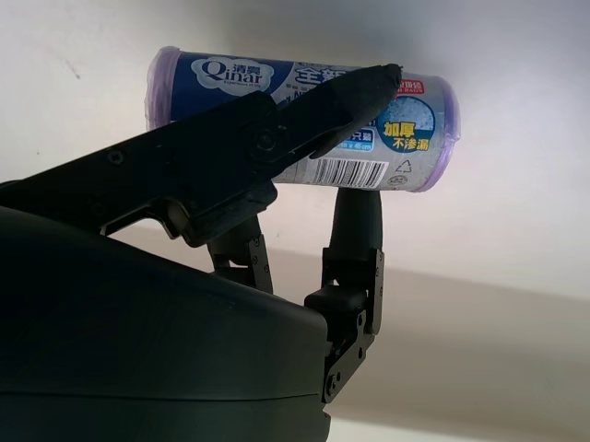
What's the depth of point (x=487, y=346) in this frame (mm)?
Looks like 626 millimeters.

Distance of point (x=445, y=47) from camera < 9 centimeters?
no

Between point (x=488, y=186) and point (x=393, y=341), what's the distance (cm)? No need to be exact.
Around 42 centimeters, point to point.

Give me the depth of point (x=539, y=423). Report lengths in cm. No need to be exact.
That's 64 centimeters.

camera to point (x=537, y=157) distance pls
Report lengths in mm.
It's about 232 millimeters away.

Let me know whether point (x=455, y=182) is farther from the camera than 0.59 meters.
no

